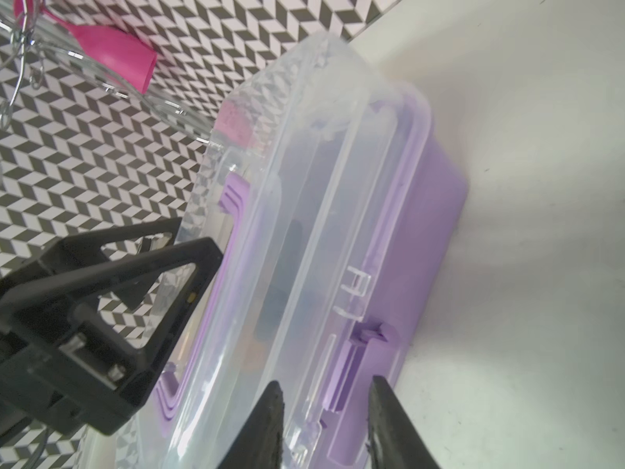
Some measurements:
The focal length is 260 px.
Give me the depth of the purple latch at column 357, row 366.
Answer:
12.7 cm.
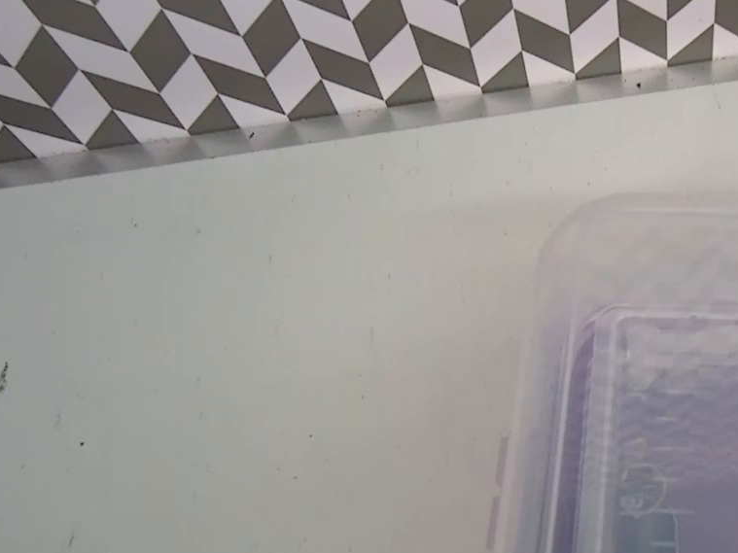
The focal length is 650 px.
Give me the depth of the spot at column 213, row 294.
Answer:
33.8 cm.
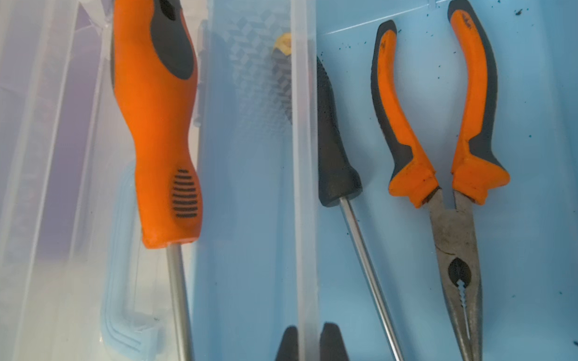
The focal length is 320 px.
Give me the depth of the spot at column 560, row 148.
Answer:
15.0 cm.
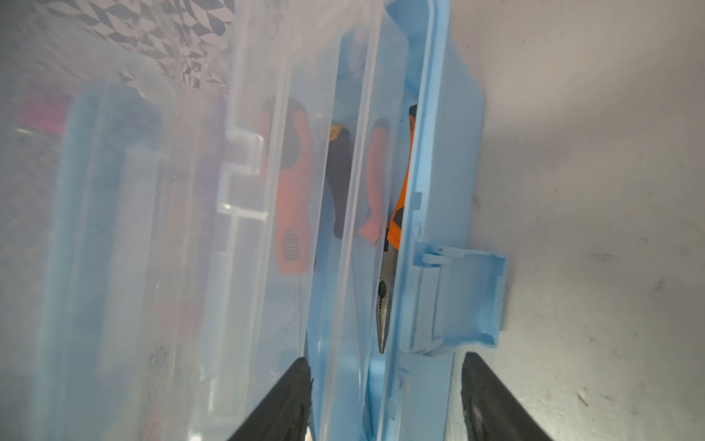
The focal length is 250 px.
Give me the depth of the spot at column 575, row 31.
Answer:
13.2 cm.
